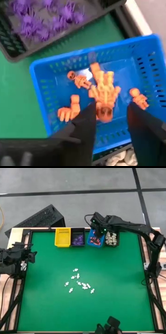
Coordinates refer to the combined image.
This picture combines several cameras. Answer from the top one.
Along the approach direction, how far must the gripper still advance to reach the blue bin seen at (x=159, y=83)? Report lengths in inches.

3.5

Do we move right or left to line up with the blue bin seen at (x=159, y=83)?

right

